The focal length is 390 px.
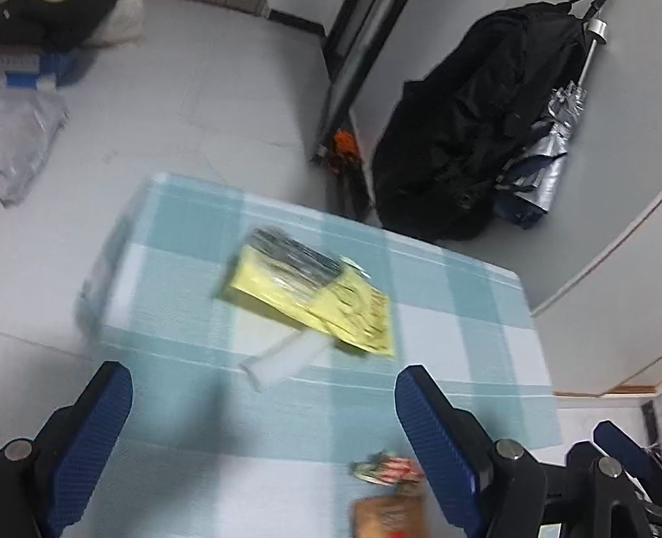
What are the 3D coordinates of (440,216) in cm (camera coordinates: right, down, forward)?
(16.1, -7.6, 55.5)

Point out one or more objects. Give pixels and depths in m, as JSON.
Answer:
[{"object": "folded silver umbrella", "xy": [544, 169], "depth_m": 0.445}, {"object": "yellow packet", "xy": [313, 291], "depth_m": 0.272}, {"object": "red heart", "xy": [394, 537], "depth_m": 0.210}, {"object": "white wrapper", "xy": [284, 361], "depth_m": 0.252}, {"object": "crumpled red-and-white wrapper", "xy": [386, 469], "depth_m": 0.230}]

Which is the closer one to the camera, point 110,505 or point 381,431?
point 110,505

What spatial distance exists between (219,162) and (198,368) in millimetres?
858

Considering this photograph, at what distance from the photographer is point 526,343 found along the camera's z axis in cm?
39.4

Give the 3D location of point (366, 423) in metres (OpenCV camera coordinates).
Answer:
(0.028, 0.107, 0.260)

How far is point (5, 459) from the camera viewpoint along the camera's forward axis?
5.2cm

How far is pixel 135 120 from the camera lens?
3.112 ft

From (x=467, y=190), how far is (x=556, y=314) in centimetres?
22.8

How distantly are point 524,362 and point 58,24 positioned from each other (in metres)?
1.133

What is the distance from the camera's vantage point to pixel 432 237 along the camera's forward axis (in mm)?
604

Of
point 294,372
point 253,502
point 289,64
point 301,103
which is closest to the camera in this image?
point 253,502

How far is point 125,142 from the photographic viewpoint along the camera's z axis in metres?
0.879

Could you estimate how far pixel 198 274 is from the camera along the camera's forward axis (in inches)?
10.50

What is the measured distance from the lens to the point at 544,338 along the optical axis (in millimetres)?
583

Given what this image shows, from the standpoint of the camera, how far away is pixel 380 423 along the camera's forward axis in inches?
10.44

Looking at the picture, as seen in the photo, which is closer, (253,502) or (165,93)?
(253,502)

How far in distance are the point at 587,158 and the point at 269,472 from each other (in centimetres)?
52.1
